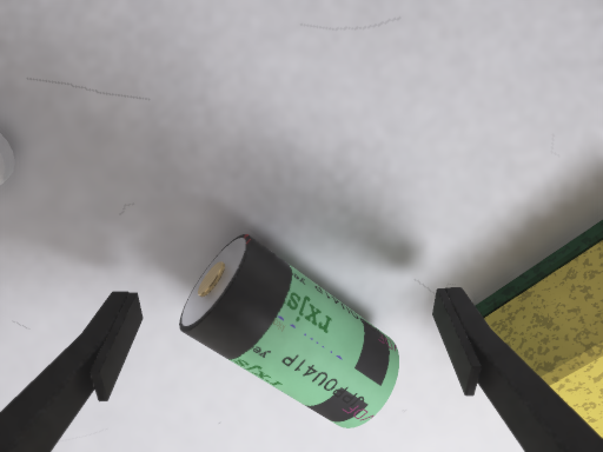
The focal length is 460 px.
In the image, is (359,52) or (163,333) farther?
(163,333)

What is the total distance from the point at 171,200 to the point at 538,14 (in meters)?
0.110

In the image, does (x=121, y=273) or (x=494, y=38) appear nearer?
(x=494, y=38)

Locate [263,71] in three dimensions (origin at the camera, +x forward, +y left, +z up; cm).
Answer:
(11.9, 1.0, 4.0)

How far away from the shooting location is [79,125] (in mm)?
126

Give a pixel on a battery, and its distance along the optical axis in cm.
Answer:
[291, 333], 12.4 cm

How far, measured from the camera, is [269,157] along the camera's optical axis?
13.1 cm

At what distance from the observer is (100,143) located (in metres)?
0.129

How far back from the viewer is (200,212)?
0.140 metres

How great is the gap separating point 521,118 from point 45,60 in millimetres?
126

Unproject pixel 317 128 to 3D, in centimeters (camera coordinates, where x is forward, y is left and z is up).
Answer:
(12.7, -0.4, 2.7)

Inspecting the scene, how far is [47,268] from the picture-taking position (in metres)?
0.150

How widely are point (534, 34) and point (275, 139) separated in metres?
0.071

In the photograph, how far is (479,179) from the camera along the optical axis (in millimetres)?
134

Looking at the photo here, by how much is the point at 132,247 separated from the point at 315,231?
58 millimetres

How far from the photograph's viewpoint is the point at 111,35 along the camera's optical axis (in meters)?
0.115

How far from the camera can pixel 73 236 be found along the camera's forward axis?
14.4 cm
